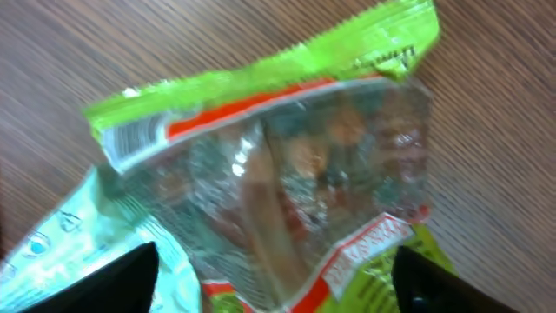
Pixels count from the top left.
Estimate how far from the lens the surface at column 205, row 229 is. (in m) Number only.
0.111
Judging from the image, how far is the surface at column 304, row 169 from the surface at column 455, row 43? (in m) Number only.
0.085
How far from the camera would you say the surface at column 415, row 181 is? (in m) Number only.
0.113
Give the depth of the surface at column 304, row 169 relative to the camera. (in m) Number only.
0.098
